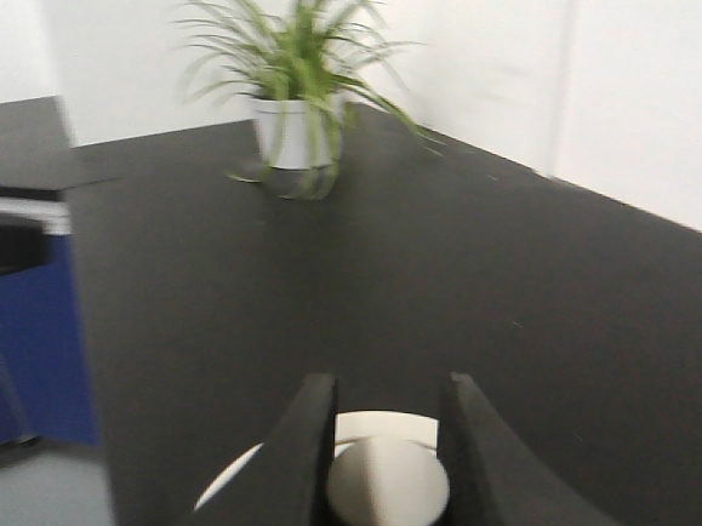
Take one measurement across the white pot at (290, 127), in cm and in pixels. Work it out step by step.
Actual size ~ 12.6 cm
Opposite edges: (286, 101), (297, 168)
Size in the image = sqrt((297 - 286)**2 + (168 - 101)**2) = 68 px
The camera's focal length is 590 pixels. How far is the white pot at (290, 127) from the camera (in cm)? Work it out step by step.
Depth = focal length * actual size / size in the image = 590 * 12.6 / 68 = 109.3 cm
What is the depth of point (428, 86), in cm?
128.9
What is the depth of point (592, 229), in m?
0.82
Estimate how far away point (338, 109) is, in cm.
107.5
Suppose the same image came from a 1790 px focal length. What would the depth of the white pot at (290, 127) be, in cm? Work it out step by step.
Depth = focal length * actual size / size in the image = 1790 * 12.6 / 68 = 331.7 cm
